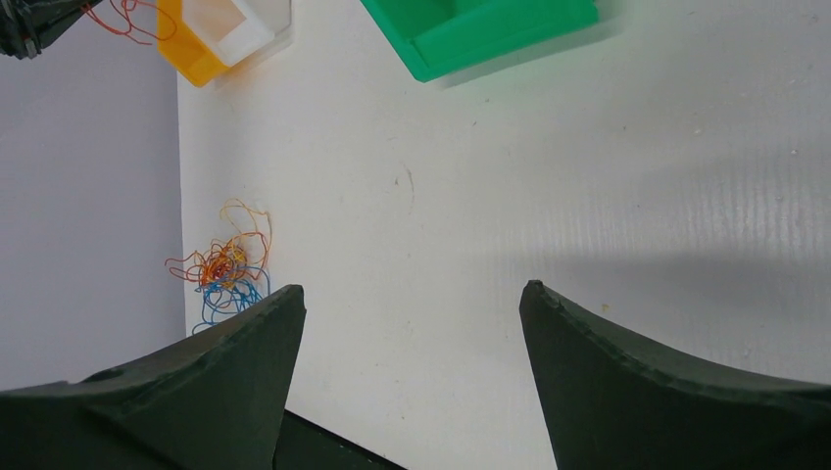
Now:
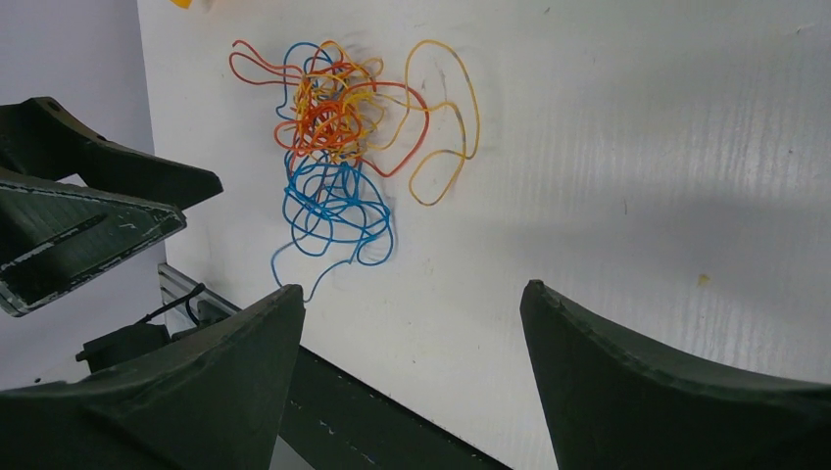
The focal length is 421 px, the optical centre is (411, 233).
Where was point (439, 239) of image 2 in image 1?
[415, 302]
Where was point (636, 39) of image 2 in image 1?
[532, 138]
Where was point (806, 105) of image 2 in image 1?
[639, 174]
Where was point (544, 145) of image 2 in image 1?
[483, 218]
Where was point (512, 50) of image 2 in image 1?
[454, 151]
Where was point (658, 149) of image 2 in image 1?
[558, 213]
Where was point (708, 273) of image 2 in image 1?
[607, 302]
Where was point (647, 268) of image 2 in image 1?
hidden
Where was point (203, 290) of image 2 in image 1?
hidden
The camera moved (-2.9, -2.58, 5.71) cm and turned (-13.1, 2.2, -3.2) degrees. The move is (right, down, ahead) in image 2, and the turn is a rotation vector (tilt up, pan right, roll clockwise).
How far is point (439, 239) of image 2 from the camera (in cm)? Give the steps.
Same point in image 1: (415, 302)
Lens distortion: small
Corrected for the turn = (415, 302) rotated by (13.1, -2.2, 3.2) degrees = (398, 205)
Disparity in x = 398 - 439 = -41 px
Pixels from centre = 398 - 411 = -13 px
Depth = (focal length * move right - pixels from centre * move ahead) / disparity = (421 * (-2.9) - (-13) * 5.71) / (-41) = (-1220.9 - (-74.23)) / (-41) = -1146.67 / (-41) = 28.0 cm
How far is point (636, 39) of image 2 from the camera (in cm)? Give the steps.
Same point in image 1: (532, 138)
Lens distortion: small
Corrected for the turn = (532, 138) rotated by (13.1, -2.2, 3.2) degrees = (532, 38)
Disparity in x = 532 - 636 = -104 px
Pixels from centre = 532 - 411 = 121 px
Depth = (focal length * move right - pixels from centre * move ahead) / disparity = (421 * (-2.9) - 121 * 5.71) / (-104) = (-1220.9 - 690.91) / (-104) = -1911.81 / (-104) = 18.4 cm
